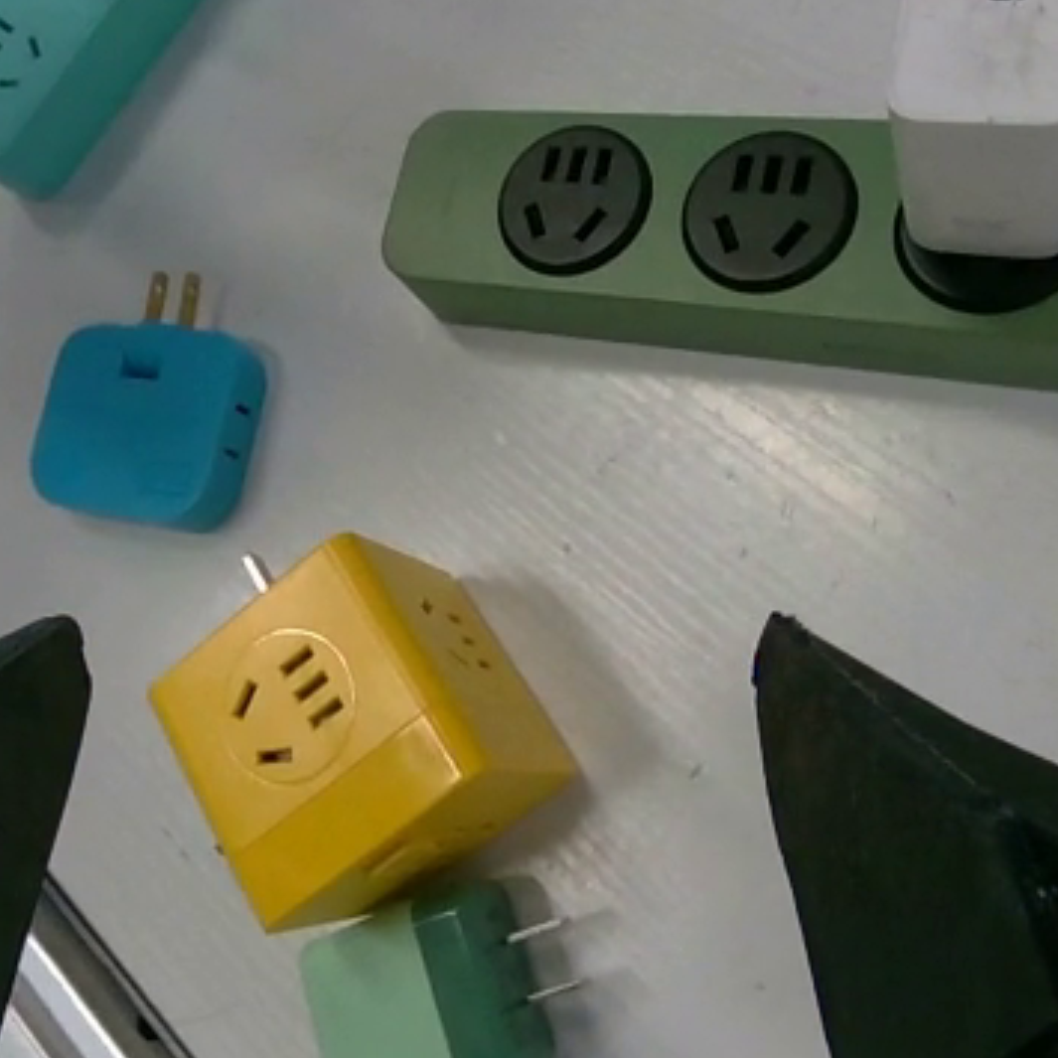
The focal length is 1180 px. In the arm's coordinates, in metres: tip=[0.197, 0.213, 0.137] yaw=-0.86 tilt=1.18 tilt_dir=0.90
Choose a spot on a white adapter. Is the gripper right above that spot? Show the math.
White adapter: at (1011, 4)
Going straight down, the gripper lands at: (681, 724)
Gap right in the picture ≈ 0.080 m
Gap up in the picture ≈ 0.100 m
Picture right, in the arm's axes = (cos(yaw), sin(yaw)) = (cos(-0.86), sin(-0.86)) = (0.652, -0.758)
Picture up, in the arm's axes = (-sin(yaw), cos(yaw)) = (0.758, 0.652)
Move = gap right × picture right + gap up × picture up = 0.080 × (0.652, -0.758) + 0.100 × (0.758, 0.652) = (0.128, 0.005) m
Goal = tip + move = (0.197, 0.213) + (0.128, 0.005) = (0.325, 0.218) m
Distance to move = √(0.128² + 0.005²) = 0.128 m
Lined up (within 0.02 m)? 0.128 ≥ 0.02, so no
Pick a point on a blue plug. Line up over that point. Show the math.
Blue plug: at (150, 418)
Going straight down, the gripper lands at: (681, 724)
Gap right in the picture ≈ -0.139 m
Gap up in the picture ≈ 0.085 m
Picture right, in the arm's axes = (cos(yaw), sin(yaw)) = (cos(-0.86), sin(-0.86)) = (0.652, -0.758)
Picture up, in the arm's axes = (-sin(yaw), cos(yaw)) = (0.758, 0.652)
Move = gap right × picture right + gap up × picture up = -0.139 × (0.652, -0.758) + 0.085 × (0.758, 0.652) = (-0.026, 0.161) m
Goal = tip + move = (0.197, 0.213) + (-0.026, 0.161) = (0.171, 0.374) m
Distance to move = √((-0.026)² + 0.161²) = 0.163 m
Lined up already (within 0.02 m)? 0.163 ≥ 0.02, so no
